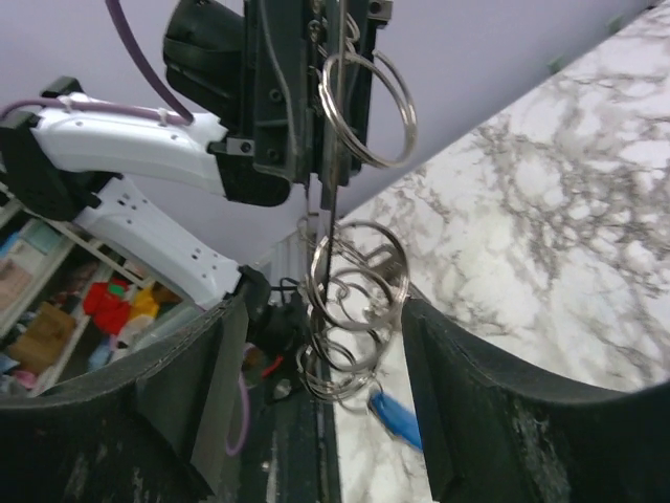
Operator: So how far away from us is the spot at pixel (104, 293) in this picture?
Options: 91.8 inches | 52.8 inches
Robot: 91.8 inches
Operator: Is the spot at pixel (118, 287) set back farther from the camera than the spot at pixel (494, 240)?
Options: Yes | No
Robot: Yes
Operator: Camera-to-spot at pixel (57, 149) range?
Options: 9.7 inches | 14.8 inches
Robot: 14.8 inches
